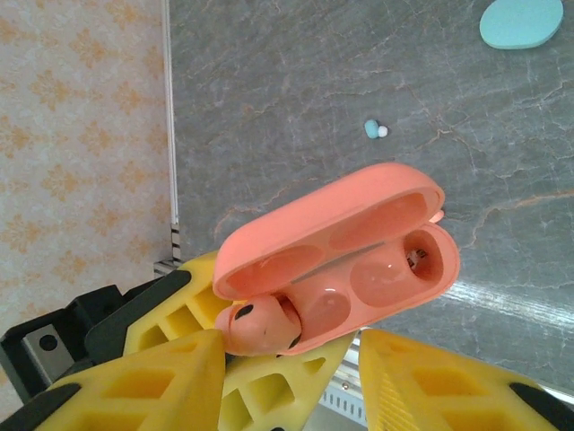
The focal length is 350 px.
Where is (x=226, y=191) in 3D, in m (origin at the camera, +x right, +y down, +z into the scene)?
(-0.103, -0.034, 0.566)

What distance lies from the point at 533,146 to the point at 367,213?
323 mm

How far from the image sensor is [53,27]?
524mm

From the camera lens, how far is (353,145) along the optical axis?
0.42 meters

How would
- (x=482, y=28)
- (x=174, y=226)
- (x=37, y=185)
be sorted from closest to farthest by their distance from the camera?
(x=482, y=28) < (x=37, y=185) < (x=174, y=226)

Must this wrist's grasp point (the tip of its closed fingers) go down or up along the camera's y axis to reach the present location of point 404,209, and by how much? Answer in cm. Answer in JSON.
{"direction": "up", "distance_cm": 3.6}

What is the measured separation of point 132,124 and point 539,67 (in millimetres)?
615

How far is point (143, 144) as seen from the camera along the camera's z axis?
0.67 meters

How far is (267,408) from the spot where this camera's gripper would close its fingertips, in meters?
0.02

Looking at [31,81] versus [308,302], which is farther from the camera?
[31,81]

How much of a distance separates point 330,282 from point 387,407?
35 millimetres

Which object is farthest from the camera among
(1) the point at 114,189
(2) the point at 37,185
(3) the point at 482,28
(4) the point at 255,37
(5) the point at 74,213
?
(1) the point at 114,189

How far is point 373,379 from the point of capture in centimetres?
7.9

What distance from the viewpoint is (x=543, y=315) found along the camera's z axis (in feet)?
1.11

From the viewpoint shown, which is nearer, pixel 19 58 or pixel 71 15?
pixel 19 58

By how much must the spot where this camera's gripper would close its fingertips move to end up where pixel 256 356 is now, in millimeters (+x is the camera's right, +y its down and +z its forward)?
(-11, 8, 11)

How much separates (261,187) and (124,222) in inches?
12.19

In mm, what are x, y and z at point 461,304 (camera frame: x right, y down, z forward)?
(187, 101, 381)

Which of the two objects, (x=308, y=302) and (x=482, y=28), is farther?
(x=482, y=28)

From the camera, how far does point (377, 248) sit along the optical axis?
0.09m

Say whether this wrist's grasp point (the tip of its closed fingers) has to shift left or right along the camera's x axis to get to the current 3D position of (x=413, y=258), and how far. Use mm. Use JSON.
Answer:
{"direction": "right", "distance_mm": 34}

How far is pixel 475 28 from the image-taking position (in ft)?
1.09

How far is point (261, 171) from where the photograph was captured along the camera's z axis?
515mm

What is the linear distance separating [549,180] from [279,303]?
0.33m

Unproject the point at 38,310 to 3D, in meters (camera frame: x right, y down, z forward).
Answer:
(-0.406, 0.157, 0.559)

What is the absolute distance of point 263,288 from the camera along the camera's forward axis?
0.10 metres

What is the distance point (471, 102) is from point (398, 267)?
316 mm
